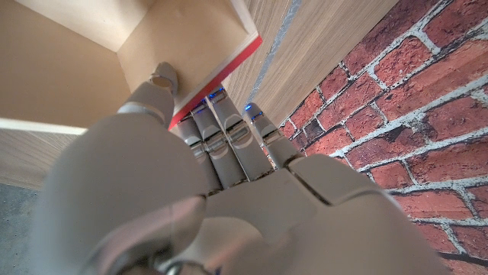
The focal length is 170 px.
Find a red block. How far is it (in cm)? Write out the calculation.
Location: (429, 203)
Opposite edges: (433, 191), (433, 217)
Size in the image = 217 − 191 = 26 px
True size ≈ 5.7 cm
Distance from the camera = focal length × true size ÷ size in the image = 170 × 5.7 ÷ 26 = 37.3 cm
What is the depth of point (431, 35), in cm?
30.7
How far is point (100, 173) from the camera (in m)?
0.04
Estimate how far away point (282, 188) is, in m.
0.07
